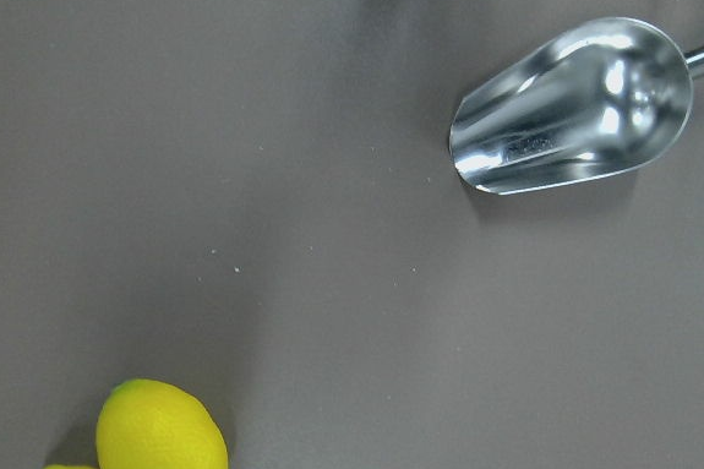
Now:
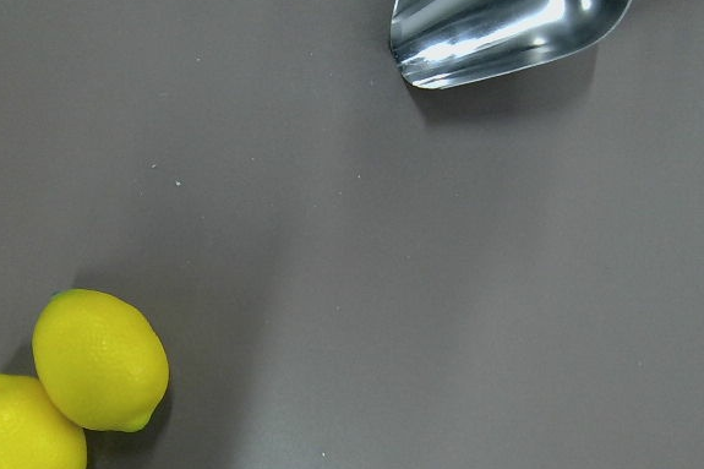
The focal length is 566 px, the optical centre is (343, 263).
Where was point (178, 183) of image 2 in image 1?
[236, 269]
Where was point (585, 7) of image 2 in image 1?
[637, 123]
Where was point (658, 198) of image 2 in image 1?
[688, 302]
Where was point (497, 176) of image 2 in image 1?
[543, 275]
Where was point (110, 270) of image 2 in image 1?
[165, 353]
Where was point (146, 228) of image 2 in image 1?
[203, 313]
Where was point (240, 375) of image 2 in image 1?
[291, 461]
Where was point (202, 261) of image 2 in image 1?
[257, 348]
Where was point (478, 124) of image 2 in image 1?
[527, 224]
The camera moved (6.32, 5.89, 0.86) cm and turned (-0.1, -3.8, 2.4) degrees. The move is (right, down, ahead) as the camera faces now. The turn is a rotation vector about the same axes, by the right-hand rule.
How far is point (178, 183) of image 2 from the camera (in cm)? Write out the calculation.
Match in image 1: (236, 269)
Lens distortion: small
With the camera's turn undone = (236, 269) rotated by (0.1, 3.8, -2.4) degrees = (275, 272)
Disparity in x = 275 - 178 = 97 px
Pixels from centre = 275 - 343 = -68 px
Depth = (focal length * move right - pixels from centre * move ahead) / disparity = (566 * 6.32 - (-68) * 0.86) / 97 = (3577.12 - (-58.48)) / 97 = 3635.6 / 97 = 37.5 cm
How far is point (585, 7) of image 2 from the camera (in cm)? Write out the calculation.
Match in image 1: (637, 123)
Lens distortion: small
With the camera's turn undone = (637, 123) rotated by (0.1, 3.8, -2.4) degrees = (680, 103)
Disparity in y = 103 - 7 = 96 px
Pixels from centre = 103 - 263 = -160 px
Depth = (focal length * move down - pixels from centre * move ahead) / disparity = (566 * 5.89 - (-160) * 0.86) / 96 = (3333.74 - (-137.6)) / 96 = 3471.34 / 96 = 36.2 cm
